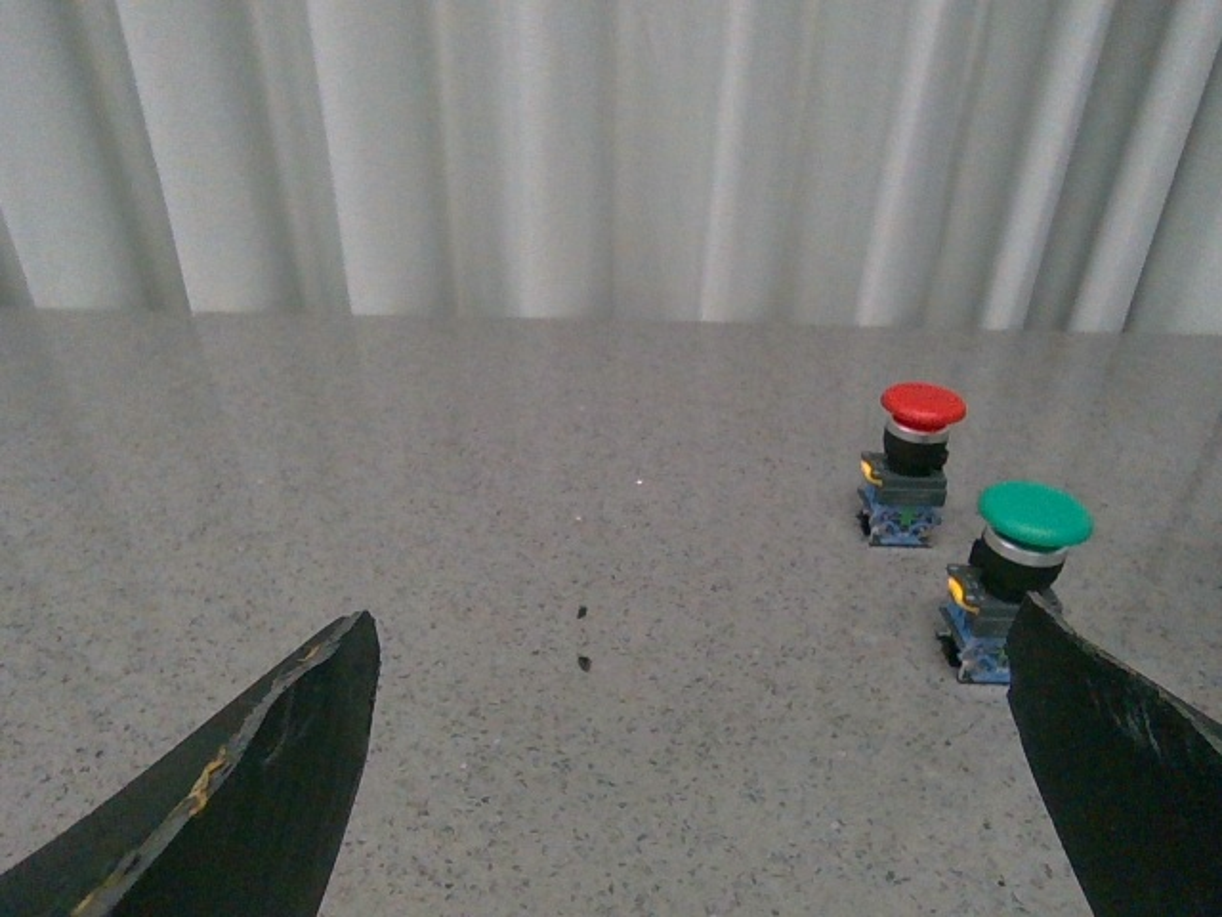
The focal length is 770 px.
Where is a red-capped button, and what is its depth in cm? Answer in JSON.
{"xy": [923, 405], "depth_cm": 35.3}
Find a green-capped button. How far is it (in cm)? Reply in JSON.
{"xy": [1033, 514], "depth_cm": 27.3}
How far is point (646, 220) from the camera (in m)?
0.657
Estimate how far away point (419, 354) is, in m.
0.625
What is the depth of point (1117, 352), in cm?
64.1
